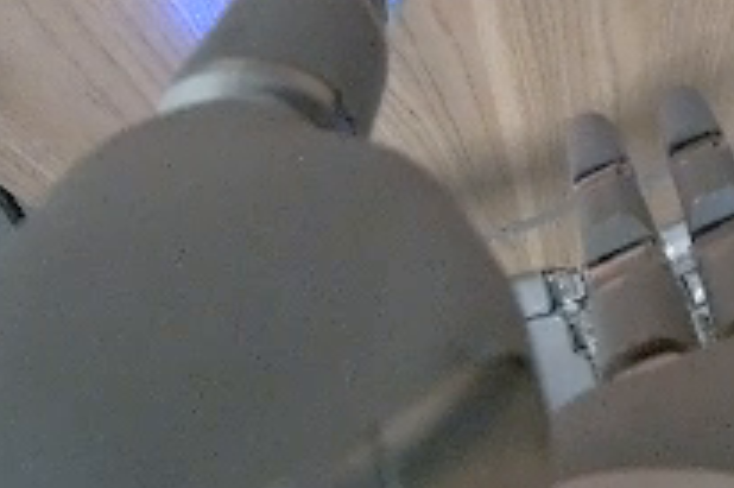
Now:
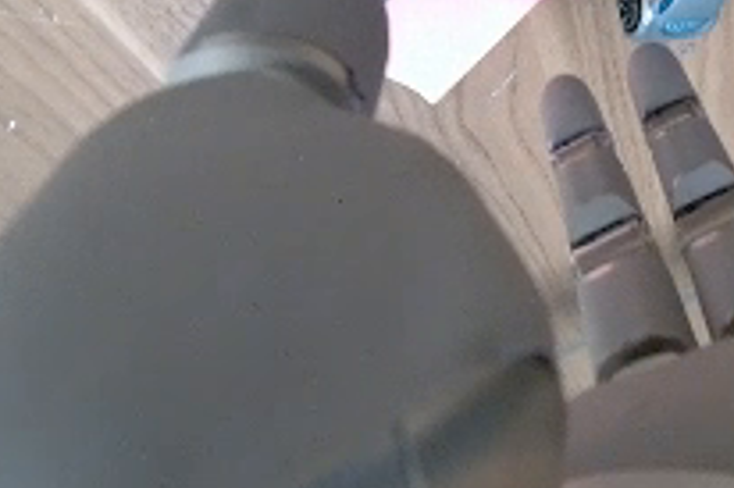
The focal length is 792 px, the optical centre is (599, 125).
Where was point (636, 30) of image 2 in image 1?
out of view
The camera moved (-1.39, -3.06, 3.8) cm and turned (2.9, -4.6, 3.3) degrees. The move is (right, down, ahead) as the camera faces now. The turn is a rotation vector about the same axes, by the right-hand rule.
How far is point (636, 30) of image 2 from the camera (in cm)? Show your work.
In image 1: out of view, so can't triangulate
Estimated depth ~ 26.5 cm
